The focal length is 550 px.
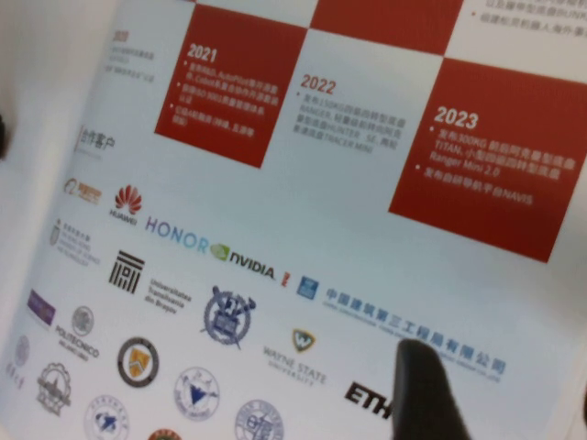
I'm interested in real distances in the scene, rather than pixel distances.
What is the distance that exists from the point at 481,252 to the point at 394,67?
63 mm

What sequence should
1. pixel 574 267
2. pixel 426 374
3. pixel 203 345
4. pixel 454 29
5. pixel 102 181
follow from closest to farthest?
1. pixel 426 374
2. pixel 574 267
3. pixel 454 29
4. pixel 203 345
5. pixel 102 181

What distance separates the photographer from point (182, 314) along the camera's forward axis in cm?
19.5

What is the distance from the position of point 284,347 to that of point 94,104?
0.416ft

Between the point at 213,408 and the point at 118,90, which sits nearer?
the point at 213,408

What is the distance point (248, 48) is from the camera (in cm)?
19.6

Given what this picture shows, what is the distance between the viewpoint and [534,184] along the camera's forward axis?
0.15 m

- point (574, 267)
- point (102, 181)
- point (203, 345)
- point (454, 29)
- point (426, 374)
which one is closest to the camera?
point (426, 374)

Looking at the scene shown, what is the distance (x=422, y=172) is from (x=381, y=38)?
46 millimetres

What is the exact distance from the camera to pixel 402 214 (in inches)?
6.54

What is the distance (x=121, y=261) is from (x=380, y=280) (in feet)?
0.33

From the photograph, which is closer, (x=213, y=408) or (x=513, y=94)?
(x=513, y=94)

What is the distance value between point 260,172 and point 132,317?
71mm

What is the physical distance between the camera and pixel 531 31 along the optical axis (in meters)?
0.16

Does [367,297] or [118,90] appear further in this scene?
[118,90]

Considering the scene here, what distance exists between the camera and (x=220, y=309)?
188 mm

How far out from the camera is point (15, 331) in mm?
231

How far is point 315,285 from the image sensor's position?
17.5cm

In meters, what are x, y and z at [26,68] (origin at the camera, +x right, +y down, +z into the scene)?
(-0.113, -0.070, 0.238)

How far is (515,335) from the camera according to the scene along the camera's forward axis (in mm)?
149

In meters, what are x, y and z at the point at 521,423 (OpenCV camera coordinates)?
(0.060, 0.050, 0.146)

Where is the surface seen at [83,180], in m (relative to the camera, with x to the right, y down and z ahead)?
(-0.083, -0.021, 0.223)

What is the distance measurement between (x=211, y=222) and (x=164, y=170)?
0.03 metres
